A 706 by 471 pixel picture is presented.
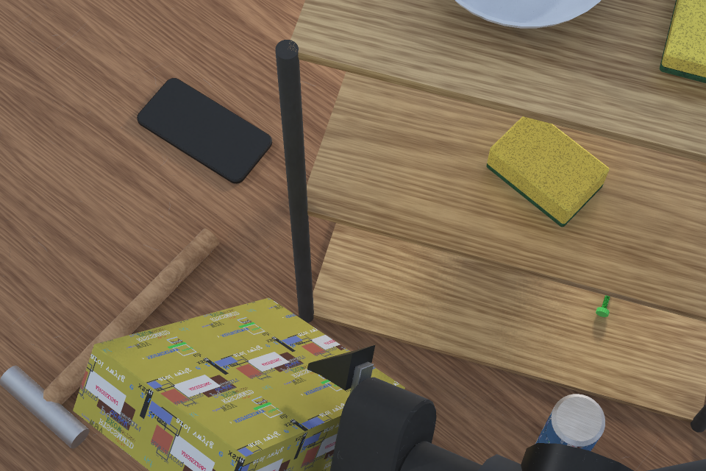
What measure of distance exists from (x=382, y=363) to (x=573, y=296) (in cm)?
23.1

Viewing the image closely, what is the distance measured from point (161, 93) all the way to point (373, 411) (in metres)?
0.722

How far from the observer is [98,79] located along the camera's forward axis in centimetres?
154.2

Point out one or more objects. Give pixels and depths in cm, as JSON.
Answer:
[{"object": "can", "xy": [574, 422], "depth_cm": 122.5}, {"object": "box", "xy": [218, 393], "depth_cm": 94.1}]

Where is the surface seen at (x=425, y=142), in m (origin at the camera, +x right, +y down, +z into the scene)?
(0.069, -0.089, 1.194)

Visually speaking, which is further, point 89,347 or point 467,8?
point 89,347

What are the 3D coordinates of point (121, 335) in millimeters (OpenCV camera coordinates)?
(-255, 110, 1380)

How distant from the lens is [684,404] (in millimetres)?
1363

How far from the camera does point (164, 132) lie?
59.14 inches

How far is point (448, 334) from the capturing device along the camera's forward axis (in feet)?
4.578

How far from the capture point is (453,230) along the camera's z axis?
45.48 inches

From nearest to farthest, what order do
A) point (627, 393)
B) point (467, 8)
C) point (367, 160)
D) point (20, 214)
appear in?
point (467, 8), point (367, 160), point (627, 393), point (20, 214)

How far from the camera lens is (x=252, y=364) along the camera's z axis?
1.001 meters

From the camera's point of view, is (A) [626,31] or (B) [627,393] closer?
(A) [626,31]

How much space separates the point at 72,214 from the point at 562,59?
0.735 m

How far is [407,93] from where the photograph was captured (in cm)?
121.7

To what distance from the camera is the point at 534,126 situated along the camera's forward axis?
1.161 metres

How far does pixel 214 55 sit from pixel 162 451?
0.748 metres
